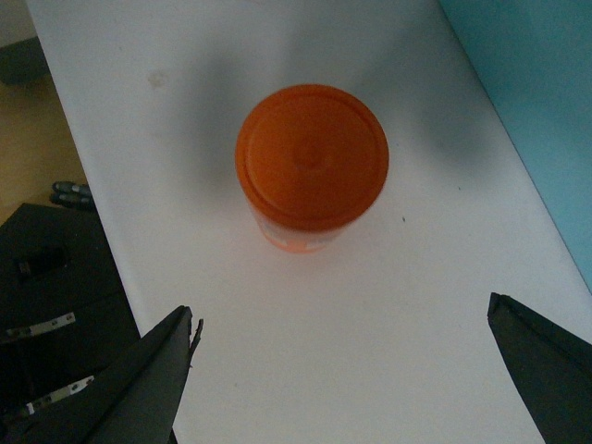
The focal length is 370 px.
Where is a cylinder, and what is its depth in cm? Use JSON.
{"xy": [312, 166], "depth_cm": 11.0}
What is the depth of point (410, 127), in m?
0.205
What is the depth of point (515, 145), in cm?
19.2
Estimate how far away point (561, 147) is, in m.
0.163
